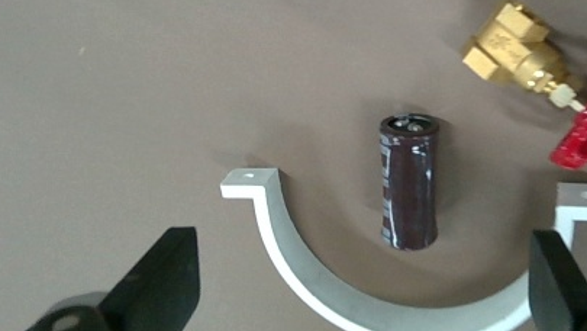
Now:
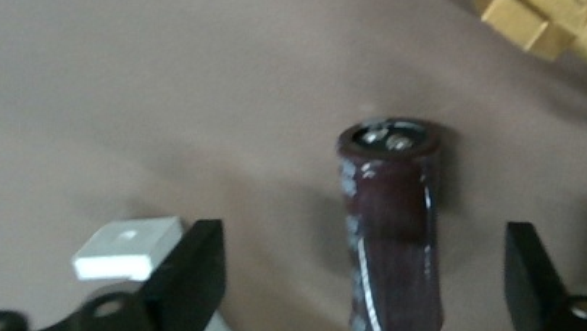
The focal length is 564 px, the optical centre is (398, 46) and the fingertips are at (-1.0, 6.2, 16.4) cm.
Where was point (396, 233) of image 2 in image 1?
[410, 178]
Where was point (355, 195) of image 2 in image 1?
[388, 156]
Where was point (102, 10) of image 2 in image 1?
[241, 39]
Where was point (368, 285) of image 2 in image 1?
[391, 209]
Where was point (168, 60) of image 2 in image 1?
[279, 71]
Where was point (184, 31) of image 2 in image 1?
[291, 54]
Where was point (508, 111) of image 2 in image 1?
[481, 113]
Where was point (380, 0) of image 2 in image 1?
[408, 43]
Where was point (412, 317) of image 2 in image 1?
[417, 229]
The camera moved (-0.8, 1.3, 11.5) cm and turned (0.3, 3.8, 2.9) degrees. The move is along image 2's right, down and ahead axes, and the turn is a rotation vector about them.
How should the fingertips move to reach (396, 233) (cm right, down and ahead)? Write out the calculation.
Match in image 1: (410, 178)
Lens distortion: small
With the camera's turn undone = (410, 178) rotated by (-0.3, -3.8, -2.9) degrees = (379, 181)
Disparity in y = 181 - 233 = -52 px
Pixels from centre = 181 - 46 = 135 px
Depth = (focal length × move down - pixels from centre × move ahead) / disparity = (564 × 1.3 - 135 × 11.5) / (-52) = (733.2 - 1552.5) / (-52) = -819.3 / (-52) = 15.8 cm
Right of the camera = (x - centre x) × depth / focal length = (396 - 398) × 15.8 / 564 = -0.1 cm
Down from the camera = (y - centre y) × depth / focal length = (233 - 46) × 15.8 / 564 = 5.2 cm
From the fingertips = (right, down, depth) - fingertips = (-0.1, 5.2, 15.8) - (-1.0, 6.2, 16.4) = (0.9, -1.0, -0.6) cm
Would closing now pinch that exact spot? maybe
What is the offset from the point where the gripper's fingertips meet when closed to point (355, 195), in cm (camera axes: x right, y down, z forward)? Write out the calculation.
Match in image 1: (388, 156)
Lens distortion: small, but the parallax is too slight for a reliable depth
Depth ≈ 15.3 cm
Right of the camera = (x - centre x) × depth / focal length = (355 - 398) × 15.3 / 564 = -1.2 cm
Down from the camera = (y - centre y) × depth / focal length = (195 - 46) × 15.3 / 564 = 4.0 cm
From the fingertips = (right, down, depth) - fingertips = (-1.2, 4.0, 15.3) - (-1.0, 6.2, 16.4) = (-0.2, -2.2, -1.1) cm
Would closing now pinch that exact spot? no
